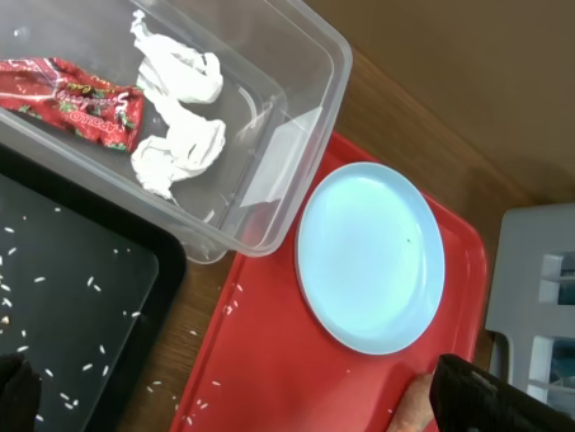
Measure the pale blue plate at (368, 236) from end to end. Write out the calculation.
Physical span ~ 18.7 cm
Edges: (371, 163), (371, 353)
Span in the image = 353 - 163 = 190 px
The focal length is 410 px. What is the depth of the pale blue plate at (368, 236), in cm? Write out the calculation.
Distance from the camera = focal length * physical span / span in the image = 410 * 18.7 / 190 = 40.4 cm
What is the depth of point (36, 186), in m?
0.292
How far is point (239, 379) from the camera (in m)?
0.343
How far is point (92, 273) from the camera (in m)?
0.307
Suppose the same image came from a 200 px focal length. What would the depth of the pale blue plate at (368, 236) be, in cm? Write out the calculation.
Distance from the camera = focal length * physical span / span in the image = 200 * 18.7 / 190 = 19.7 cm
